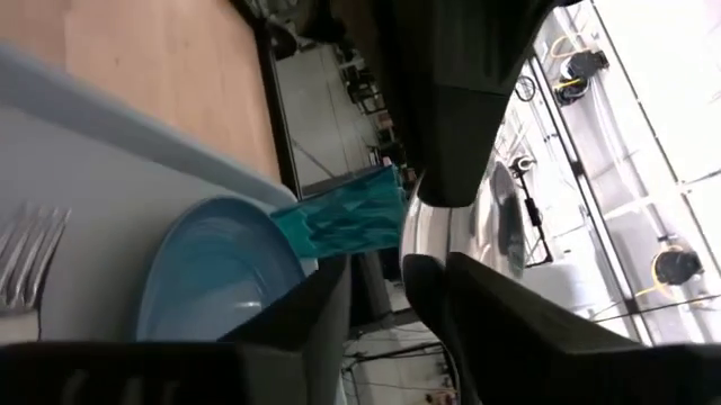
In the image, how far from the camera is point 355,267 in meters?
2.154

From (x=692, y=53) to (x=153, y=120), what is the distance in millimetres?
3292

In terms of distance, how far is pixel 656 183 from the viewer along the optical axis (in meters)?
2.857

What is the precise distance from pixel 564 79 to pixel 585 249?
1.574m

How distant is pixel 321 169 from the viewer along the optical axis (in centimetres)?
326.4

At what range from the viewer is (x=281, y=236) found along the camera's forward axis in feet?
1.182

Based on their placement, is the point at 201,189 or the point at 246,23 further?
the point at 246,23

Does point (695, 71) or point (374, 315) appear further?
point (695, 71)

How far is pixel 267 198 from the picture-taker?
0.418 metres

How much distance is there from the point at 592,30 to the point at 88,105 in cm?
389.1

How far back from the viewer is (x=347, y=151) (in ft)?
14.253

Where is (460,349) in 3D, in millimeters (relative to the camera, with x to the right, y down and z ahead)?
(25, 38, 94)

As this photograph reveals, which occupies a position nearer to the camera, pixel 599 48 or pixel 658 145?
pixel 658 145

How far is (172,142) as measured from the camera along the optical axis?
0.256 meters

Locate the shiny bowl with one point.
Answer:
(447, 235)

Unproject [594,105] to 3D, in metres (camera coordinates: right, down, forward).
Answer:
(2.075, -0.885, 3.254)

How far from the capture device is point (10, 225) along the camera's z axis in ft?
0.528

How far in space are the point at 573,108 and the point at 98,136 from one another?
3959mm
